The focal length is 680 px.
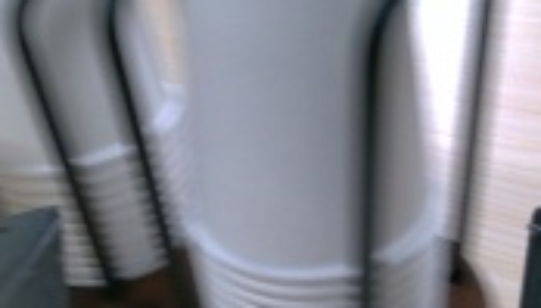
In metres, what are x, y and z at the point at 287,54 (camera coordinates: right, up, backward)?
(0.004, 0.021, -0.150)

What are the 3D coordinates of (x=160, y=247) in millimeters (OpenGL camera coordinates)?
(-34, -28, -202)

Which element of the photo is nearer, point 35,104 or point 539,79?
point 35,104

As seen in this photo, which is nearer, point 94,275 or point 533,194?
point 94,275

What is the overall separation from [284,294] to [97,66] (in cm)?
9.3

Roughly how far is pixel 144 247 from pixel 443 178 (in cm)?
13.6

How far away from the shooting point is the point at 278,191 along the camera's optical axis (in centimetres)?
16.6

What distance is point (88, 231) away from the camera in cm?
22.6

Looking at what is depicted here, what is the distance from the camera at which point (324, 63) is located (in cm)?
15.1

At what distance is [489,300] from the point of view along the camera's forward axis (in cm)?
22.0

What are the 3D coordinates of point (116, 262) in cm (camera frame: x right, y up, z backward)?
(-5.6, -4.0, -24.1)

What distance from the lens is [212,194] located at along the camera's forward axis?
181 millimetres

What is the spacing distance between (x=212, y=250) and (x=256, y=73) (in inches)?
2.27

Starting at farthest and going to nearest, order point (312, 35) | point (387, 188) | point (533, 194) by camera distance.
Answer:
point (533, 194)
point (387, 188)
point (312, 35)

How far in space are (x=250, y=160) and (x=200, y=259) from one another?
48 millimetres

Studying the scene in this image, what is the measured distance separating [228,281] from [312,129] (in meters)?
0.06

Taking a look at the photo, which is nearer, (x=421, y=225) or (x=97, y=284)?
(x=421, y=225)

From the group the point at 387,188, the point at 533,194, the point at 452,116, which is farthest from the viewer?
the point at 452,116

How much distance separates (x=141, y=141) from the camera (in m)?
0.18

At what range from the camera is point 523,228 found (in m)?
0.27

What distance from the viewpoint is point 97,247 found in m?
0.23

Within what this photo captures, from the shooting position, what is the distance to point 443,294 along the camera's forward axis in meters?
0.22

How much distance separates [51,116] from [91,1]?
0.04 meters
